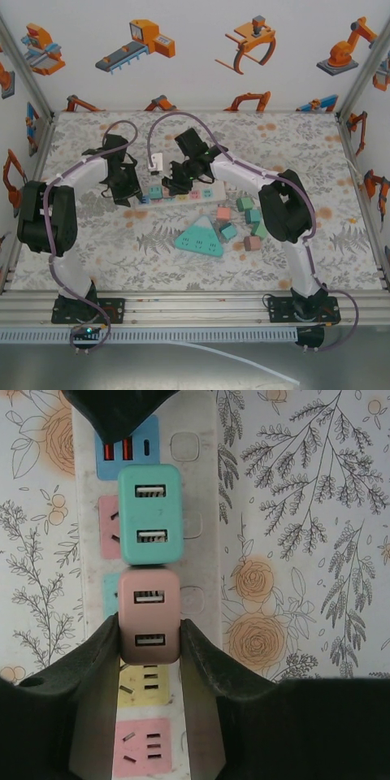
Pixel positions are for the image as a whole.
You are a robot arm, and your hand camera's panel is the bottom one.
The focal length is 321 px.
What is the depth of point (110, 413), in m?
0.138
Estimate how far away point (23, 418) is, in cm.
19.3
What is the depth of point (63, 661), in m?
0.092
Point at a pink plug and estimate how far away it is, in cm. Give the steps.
Position in the image: (149, 613)
Edge pixels: (148, 567), (151, 664)
Apparent span = √((151 - 148)² + (664 - 567)²) = 97 px
Physical span ≈ 4.0 cm
Distance = focal length · physical span / apparent span = 321 · 4.0 / 97 = 13.2 cm
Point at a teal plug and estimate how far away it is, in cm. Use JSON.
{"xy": [149, 512], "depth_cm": 12.9}
